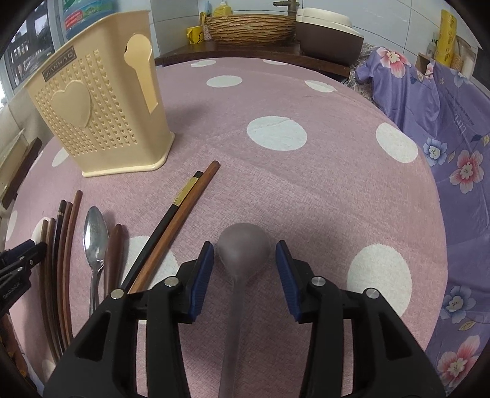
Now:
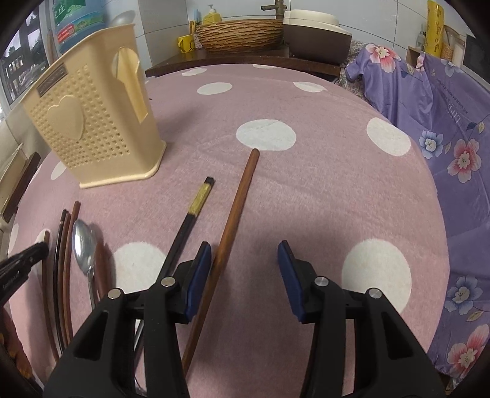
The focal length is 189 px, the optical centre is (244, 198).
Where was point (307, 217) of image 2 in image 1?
[316, 219]
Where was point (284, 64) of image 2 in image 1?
[294, 61]
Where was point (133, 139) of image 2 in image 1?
[141, 129]
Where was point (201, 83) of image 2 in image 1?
[211, 75]
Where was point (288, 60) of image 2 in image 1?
[298, 57]
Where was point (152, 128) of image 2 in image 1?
[162, 118]
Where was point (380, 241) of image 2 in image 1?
[385, 246]
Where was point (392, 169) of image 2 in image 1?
[399, 176]
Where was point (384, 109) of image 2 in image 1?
[391, 113]
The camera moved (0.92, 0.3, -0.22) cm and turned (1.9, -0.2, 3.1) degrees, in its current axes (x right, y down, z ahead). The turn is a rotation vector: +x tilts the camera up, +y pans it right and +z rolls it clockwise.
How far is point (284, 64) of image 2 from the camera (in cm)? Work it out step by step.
Match in image 1: (294, 61)
Lens distortion: too large to triangulate
Estimated depth ~ 50.2 cm
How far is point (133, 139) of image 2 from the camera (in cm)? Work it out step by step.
Match in image 1: (141, 129)
Lens distortion: too large to triangulate
Estimated depth ~ 14.6 cm
